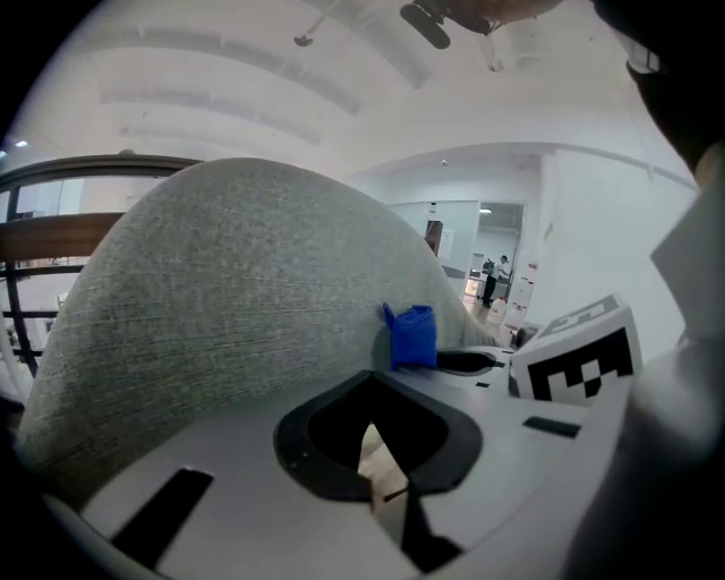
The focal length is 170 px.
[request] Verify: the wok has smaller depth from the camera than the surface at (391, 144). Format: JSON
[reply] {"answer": null}
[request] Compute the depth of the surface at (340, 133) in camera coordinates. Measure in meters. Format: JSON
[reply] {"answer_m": 2.95}
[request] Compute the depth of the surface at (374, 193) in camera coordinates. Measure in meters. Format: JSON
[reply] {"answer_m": 4.26}
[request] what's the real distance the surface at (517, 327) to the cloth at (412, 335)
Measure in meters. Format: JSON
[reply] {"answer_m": 2.60}
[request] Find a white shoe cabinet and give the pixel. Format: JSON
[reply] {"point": null}
